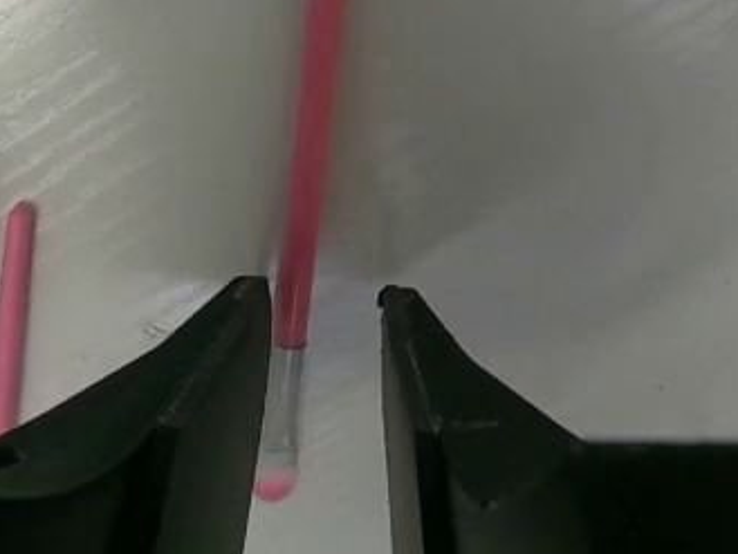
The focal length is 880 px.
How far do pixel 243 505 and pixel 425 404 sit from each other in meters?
0.05

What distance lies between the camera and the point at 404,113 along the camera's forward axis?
14.4 cm

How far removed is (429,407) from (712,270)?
0.328ft

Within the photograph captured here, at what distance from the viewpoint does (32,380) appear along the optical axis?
0.520 feet

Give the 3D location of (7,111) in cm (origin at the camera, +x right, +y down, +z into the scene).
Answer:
(-5.6, -2.6, 13.3)

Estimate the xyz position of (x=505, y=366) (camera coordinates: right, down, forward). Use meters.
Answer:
(0.027, 0.017, 0.175)

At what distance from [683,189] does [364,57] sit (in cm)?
6.5

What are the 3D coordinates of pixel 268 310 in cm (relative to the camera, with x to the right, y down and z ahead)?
(-1.7, 0.6, 15.3)

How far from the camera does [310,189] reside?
0.485 ft

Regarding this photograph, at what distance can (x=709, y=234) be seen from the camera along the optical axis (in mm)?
167

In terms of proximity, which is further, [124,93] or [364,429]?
[364,429]

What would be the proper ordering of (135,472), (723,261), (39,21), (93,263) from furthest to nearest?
1. (723,261)
2. (93,263)
3. (39,21)
4. (135,472)

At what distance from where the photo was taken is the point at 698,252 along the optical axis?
168mm

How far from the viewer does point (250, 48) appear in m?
0.13

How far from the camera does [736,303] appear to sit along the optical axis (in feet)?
0.58

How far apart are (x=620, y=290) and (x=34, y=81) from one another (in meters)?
0.11

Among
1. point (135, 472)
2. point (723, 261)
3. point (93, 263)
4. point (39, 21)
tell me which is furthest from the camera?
point (723, 261)

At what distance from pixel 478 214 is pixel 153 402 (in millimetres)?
80

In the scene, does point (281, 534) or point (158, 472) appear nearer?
point (158, 472)

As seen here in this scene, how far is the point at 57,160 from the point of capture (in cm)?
13.9

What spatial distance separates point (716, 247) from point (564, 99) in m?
0.05

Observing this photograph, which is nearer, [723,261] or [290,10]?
[290,10]

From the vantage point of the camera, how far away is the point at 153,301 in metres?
0.15
